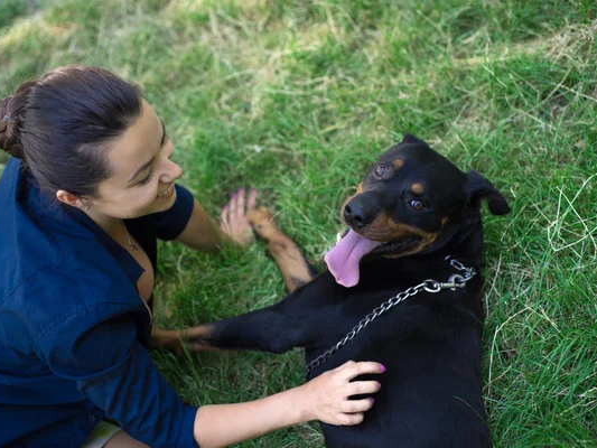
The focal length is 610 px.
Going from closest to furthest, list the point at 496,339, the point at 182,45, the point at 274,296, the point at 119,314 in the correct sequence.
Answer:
1. the point at 119,314
2. the point at 496,339
3. the point at 274,296
4. the point at 182,45

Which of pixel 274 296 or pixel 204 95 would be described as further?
pixel 204 95

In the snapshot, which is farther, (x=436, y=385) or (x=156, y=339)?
(x=156, y=339)

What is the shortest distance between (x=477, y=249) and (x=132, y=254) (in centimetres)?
180

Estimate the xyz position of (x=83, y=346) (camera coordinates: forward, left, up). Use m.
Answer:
(2.34, 0.83, -0.48)

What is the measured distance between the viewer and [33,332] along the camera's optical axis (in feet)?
7.63

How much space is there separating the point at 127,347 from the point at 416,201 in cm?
153

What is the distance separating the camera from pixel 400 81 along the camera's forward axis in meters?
4.21

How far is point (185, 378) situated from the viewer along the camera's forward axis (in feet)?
11.3

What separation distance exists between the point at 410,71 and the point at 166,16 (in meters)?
2.40

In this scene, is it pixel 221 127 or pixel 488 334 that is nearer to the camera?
pixel 488 334

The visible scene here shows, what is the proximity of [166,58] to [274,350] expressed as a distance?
9.89 feet

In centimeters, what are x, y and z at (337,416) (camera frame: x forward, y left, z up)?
(245, -16, -78)

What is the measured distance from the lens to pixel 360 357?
2762mm

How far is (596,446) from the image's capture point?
2520mm

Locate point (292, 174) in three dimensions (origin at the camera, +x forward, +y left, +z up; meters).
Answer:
(4.23, 0.04, 0.35)

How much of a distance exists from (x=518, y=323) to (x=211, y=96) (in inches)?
112

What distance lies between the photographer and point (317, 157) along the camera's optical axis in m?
4.11

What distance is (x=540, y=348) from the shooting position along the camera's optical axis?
291 cm

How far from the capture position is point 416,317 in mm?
2779

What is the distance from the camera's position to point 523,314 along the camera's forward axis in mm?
3101

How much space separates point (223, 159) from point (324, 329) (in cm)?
177

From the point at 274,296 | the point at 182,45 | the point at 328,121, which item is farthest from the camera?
the point at 182,45
